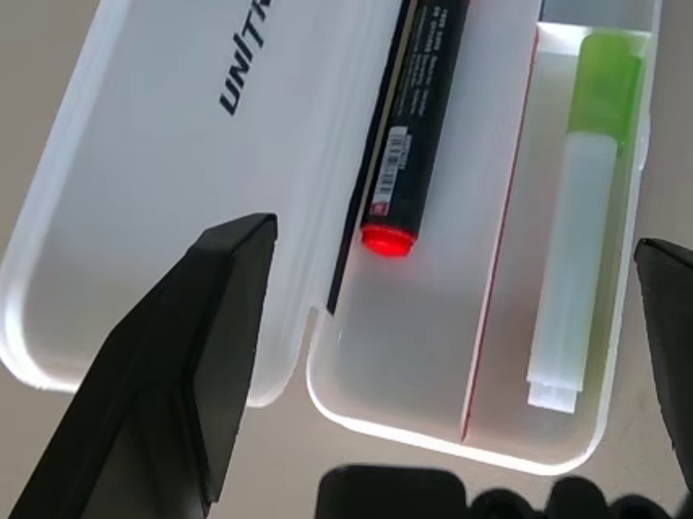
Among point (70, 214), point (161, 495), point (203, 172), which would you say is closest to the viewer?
point (161, 495)

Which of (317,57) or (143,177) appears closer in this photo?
(143,177)

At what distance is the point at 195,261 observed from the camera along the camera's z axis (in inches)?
3.94

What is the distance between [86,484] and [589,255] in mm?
139

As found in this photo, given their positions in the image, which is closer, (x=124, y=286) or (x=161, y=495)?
(x=161, y=495)

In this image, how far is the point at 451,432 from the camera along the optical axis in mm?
188

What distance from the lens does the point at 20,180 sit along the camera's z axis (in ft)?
0.853

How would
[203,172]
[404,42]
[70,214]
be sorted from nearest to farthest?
[70,214], [203,172], [404,42]

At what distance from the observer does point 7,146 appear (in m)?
0.267

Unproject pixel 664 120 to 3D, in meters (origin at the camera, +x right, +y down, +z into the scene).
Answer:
(0.104, -0.045, 0.199)

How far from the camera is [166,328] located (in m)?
0.089

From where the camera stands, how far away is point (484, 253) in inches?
7.88

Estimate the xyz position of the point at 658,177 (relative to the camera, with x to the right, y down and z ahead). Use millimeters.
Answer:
(99, -26, 195)

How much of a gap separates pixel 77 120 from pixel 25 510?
87mm

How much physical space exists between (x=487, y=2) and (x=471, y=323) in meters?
0.114

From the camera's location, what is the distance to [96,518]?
7.1cm

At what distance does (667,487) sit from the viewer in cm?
17.2

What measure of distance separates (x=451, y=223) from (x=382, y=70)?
2.24 inches

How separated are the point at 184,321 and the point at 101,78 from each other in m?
0.072

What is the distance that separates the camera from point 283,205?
0.191 metres

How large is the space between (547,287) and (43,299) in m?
0.121

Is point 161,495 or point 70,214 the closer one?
point 161,495

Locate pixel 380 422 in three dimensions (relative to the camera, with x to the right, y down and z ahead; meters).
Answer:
(0.010, 0.048, 0.192)
